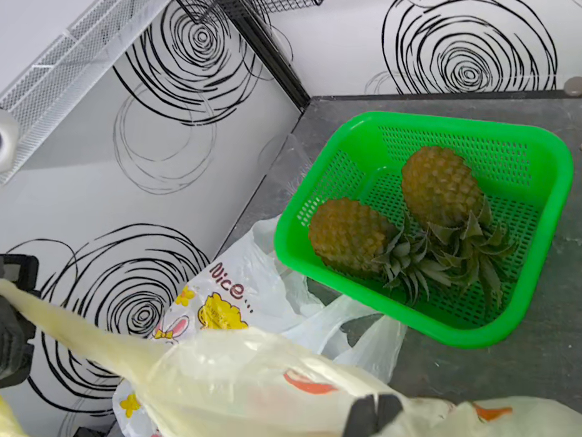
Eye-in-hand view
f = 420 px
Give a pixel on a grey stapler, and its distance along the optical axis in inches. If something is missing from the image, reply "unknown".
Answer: unknown
